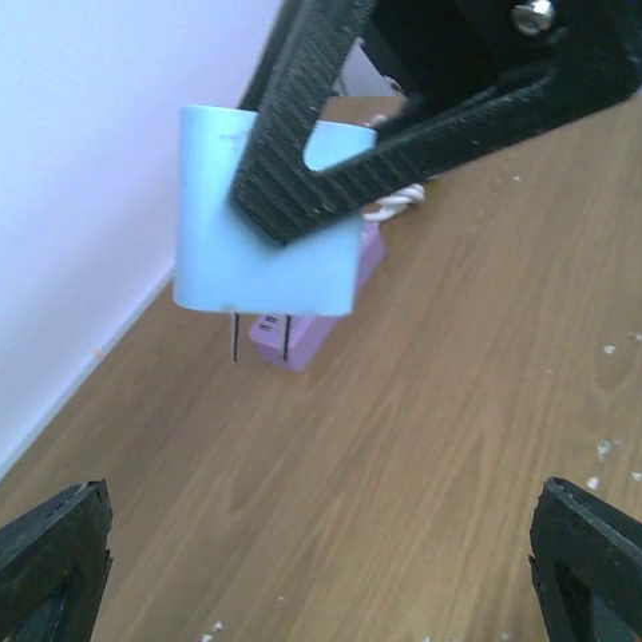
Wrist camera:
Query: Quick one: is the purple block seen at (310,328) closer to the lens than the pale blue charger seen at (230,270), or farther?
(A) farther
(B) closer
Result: (A)
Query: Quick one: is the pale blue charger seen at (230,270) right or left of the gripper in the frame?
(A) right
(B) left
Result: (B)
